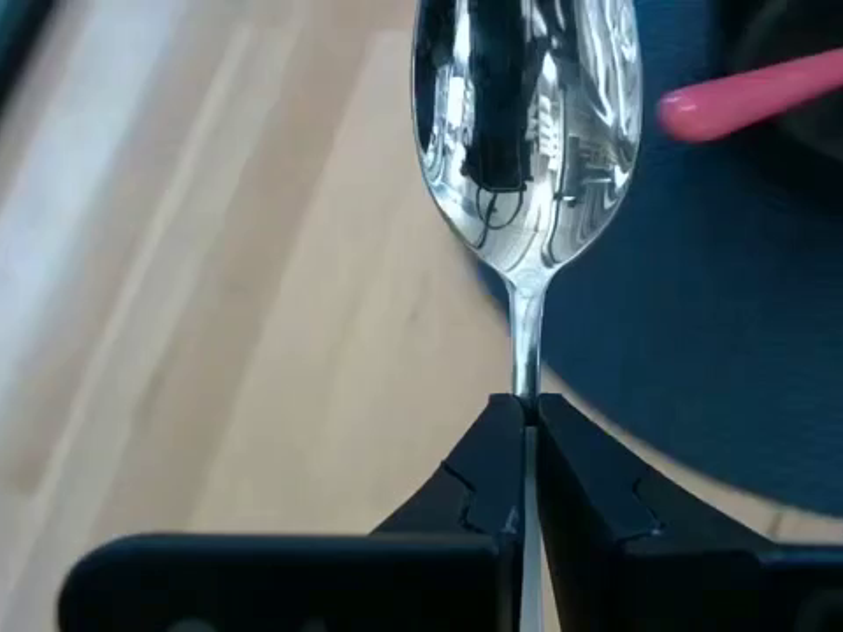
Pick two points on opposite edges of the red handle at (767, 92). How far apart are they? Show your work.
Physical size ≈ 1.5 cm
Endpoints: (762, 70), (773, 114)
Size in pixels = √((773 - 762)² + (114 - 70)²) = 45 px
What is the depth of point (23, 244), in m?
0.33
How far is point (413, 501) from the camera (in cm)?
6.5
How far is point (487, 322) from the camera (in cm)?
26.1
